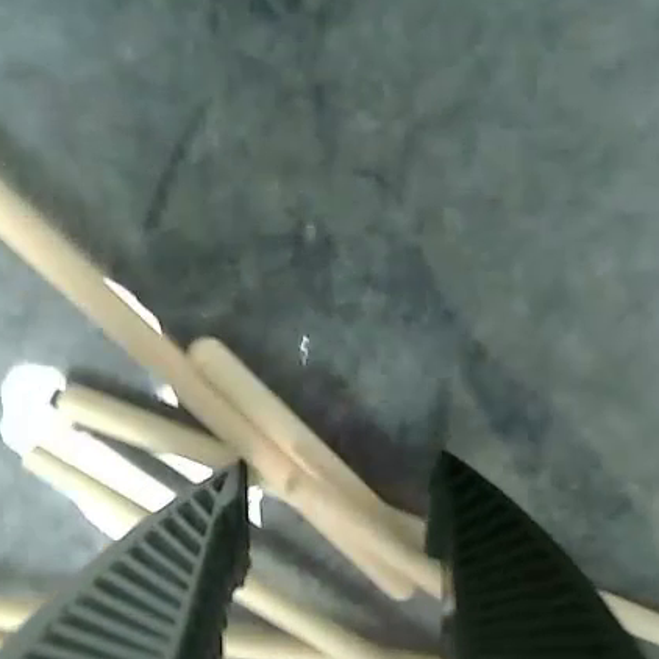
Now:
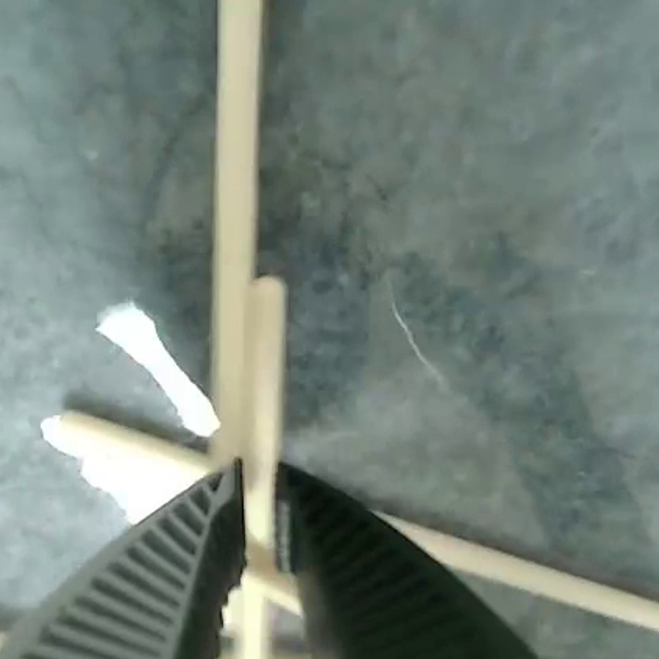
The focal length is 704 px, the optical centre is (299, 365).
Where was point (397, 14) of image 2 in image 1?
out of view
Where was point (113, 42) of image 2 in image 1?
out of view
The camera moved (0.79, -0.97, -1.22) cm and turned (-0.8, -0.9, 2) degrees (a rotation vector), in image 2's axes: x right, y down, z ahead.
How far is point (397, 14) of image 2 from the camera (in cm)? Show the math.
In image 1: out of view, so can't triangulate
Estimated depth ≈ 9.9 cm
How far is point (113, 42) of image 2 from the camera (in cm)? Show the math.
In image 1: out of view, so can't triangulate
Estimated depth ≈ 9.9 cm
